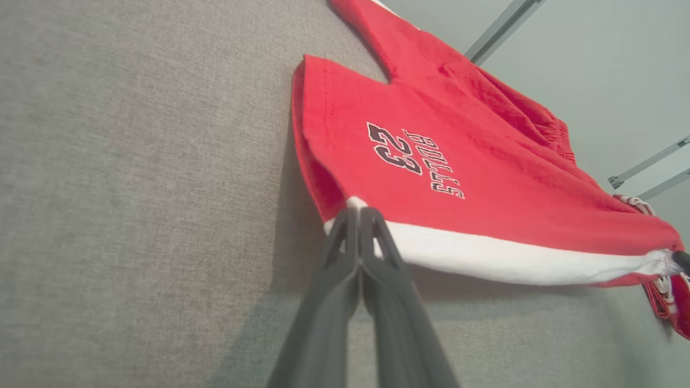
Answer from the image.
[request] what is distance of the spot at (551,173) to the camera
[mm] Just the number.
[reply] 261
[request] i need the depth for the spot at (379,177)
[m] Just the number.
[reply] 0.165
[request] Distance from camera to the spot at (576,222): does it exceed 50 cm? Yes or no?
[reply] no
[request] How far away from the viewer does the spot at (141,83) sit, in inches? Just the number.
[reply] 6.0
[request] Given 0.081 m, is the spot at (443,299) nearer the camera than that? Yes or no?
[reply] no
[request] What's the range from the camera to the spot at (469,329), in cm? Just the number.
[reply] 19.6
